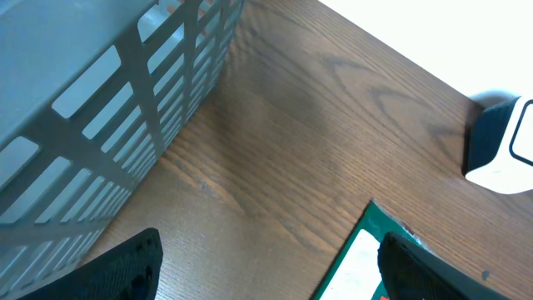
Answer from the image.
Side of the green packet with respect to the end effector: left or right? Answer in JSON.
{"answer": "right"}

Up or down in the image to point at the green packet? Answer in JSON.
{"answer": "down"}

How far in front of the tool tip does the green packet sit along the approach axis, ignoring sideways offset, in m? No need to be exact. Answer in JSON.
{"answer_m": 0.15}

